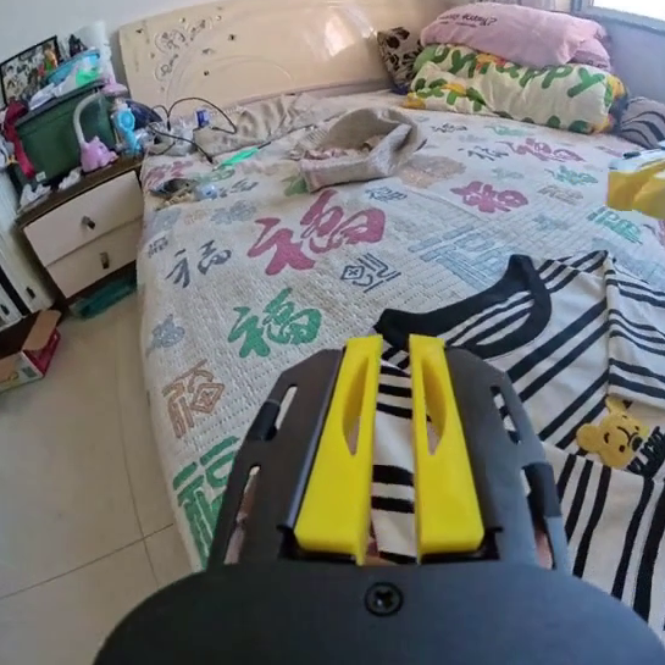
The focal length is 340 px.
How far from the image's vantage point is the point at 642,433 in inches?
8.10

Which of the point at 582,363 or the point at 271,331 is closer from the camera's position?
the point at 582,363

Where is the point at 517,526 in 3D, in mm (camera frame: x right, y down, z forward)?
(36, 40, 55)

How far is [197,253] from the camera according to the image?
546 mm

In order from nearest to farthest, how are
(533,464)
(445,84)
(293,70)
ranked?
1. (533,464)
2. (445,84)
3. (293,70)

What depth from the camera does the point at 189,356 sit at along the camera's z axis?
1.257 ft

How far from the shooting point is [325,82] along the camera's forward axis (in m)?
1.542

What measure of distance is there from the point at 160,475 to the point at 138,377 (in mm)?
361

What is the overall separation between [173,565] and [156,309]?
0.553m

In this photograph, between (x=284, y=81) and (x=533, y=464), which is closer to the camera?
(x=533, y=464)

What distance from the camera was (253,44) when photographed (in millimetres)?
1316

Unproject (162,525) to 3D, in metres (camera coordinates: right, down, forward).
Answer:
(-0.405, 0.433, 0.672)

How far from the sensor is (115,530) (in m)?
0.672

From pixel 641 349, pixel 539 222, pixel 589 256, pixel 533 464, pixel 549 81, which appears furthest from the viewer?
pixel 549 81

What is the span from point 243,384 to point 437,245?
11.79 inches

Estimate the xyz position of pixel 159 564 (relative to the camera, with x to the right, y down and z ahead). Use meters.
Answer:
(-0.403, 0.500, 0.610)

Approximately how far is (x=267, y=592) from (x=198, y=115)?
4.801 feet

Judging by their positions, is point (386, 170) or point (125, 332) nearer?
point (386, 170)

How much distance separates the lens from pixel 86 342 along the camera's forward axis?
1.167 m

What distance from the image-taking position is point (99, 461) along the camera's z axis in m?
0.808

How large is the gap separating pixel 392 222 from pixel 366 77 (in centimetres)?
168.8

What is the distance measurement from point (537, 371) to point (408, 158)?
542 mm

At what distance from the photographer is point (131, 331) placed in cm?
115.5
